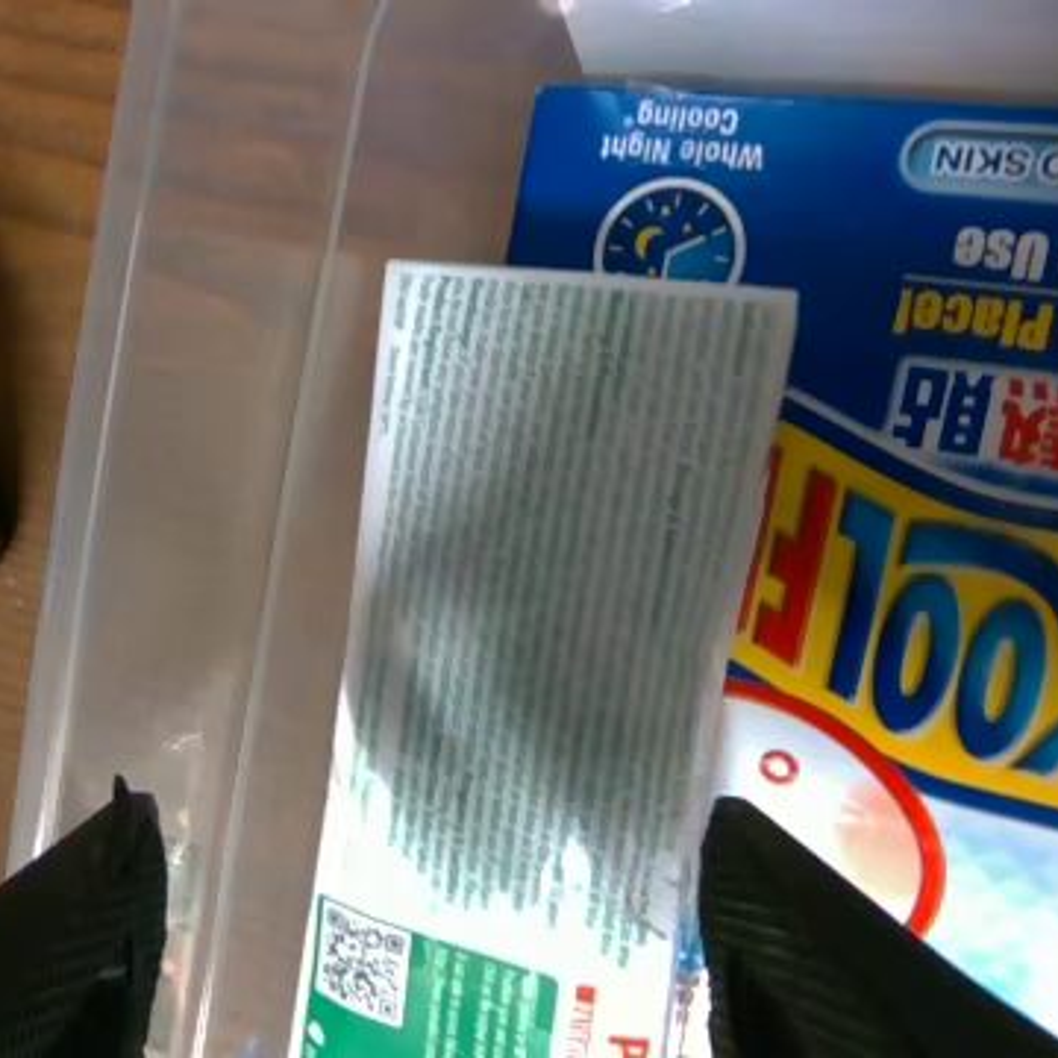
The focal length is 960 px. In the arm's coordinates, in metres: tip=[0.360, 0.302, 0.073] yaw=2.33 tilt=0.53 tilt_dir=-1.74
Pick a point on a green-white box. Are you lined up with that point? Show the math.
Green-white box: at (559, 589)
Spot straight below the gripper: (488, 815)
Error right in the image ≈ 0.009 m
Error up in the image ≈ 0.027 m
Image right, in the arm's axes = (cos(yaw), sin(yaw)) = (cos(2.33), sin(2.33)) = (-0.688, 0.725)
Image up, in the arm's axes = (-sin(yaw), cos(yaw)) = (-0.725, -0.688)
Move = error right · image right + error up · image up = 0.009 · (-0.688, 0.725) + 0.027 · (-0.725, -0.688) = (-0.026, -0.012) m
Target = tip + move = (0.360, 0.302) + (-0.026, -0.012) = (0.334, 0.290) m
Length of the move = √((-0.026)² + (-0.012)²) = 0.029 m
Lined up (within 0.02 m)? 0.029 ≥ 0.02, so no
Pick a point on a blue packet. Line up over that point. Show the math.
Blue packet: at (1030, 589)
Spot straight below the gripper: (488, 815)
Error right in the image ≈ 0.063 m
Error up in the image ≈ 0.027 m
Image right, in the arm's axes = (cos(yaw), sin(yaw)) = (cos(2.33), sin(2.33)) = (-0.688, 0.725)
Image up, in the arm's axes = (-sin(yaw), cos(yaw)) = (-0.725, -0.688)
Move = error right · image right + error up · image up = 0.063 · (-0.688, 0.725) + 0.027 · (-0.725, -0.688) = (-0.063, 0.027) m
Target = tip + move = (0.360, 0.302) + (-0.063, 0.027) = (0.297, 0.329) m
Length of the move = √((-0.063)² + 0.027²) = 0.069 m
Lined up to begin with (within 0.02 m)? 0.069 ≥ 0.02, so no
